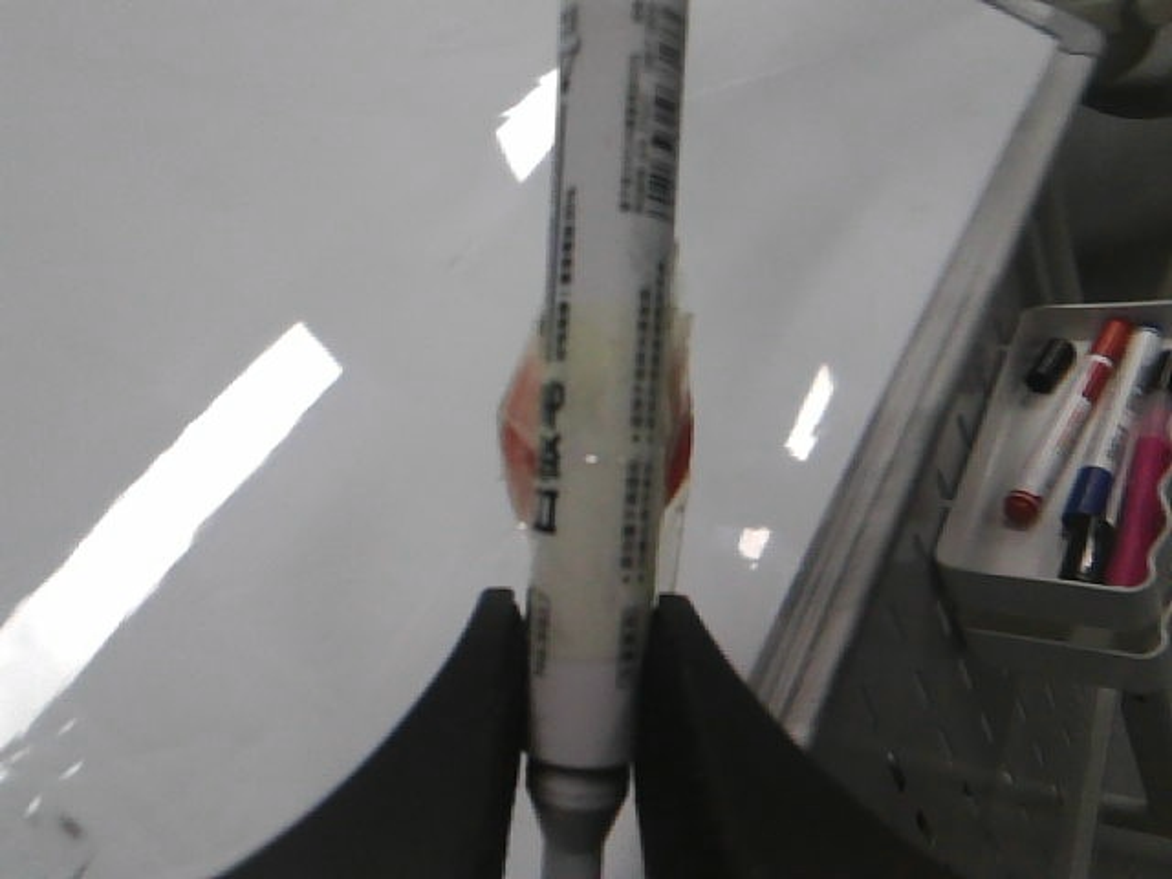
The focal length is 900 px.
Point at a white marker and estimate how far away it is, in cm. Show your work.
Position in the image: (616, 147)
Edge pixels: (538, 435), (664, 442)
Size in the image = sqrt((664 - 538)**2 + (442 - 435)**2) = 126 px
True size ~ 1.5 cm
Depth = focal length * true size / size in the image = 900 * 1.5 / 126 = 10.7 cm
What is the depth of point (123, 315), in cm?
23.4
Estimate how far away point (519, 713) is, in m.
0.093
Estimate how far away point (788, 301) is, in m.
0.295
